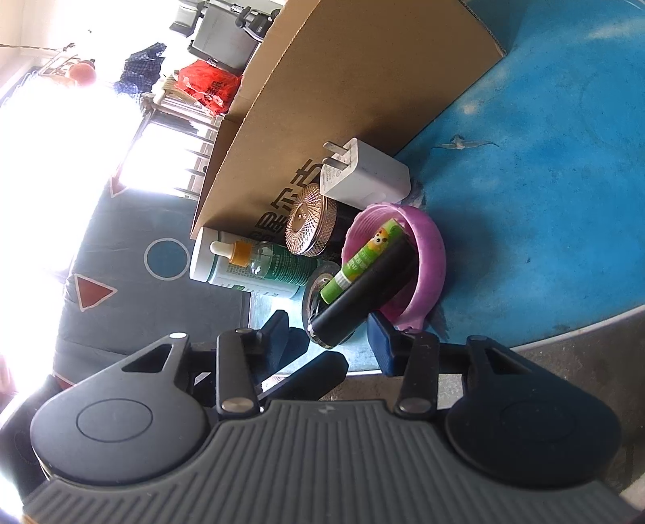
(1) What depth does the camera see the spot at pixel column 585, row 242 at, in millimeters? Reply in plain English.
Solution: Relative to the camera, the spot at pixel column 585, row 242 sits at a depth of 93 mm.
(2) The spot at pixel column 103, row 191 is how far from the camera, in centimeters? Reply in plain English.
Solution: The distance from the camera to the spot at pixel column 103, row 191 is 121.2 cm.
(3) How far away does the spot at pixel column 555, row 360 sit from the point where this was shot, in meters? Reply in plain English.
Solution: In camera coordinates, the spot at pixel column 555, row 360 has a depth of 0.093 m.
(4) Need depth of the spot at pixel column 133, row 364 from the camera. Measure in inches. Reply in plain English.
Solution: The spot at pixel column 133, row 364 sits 2.5 in from the camera.
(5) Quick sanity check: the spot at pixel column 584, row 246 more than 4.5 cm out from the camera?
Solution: Yes.
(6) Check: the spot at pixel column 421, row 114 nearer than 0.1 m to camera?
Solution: No.
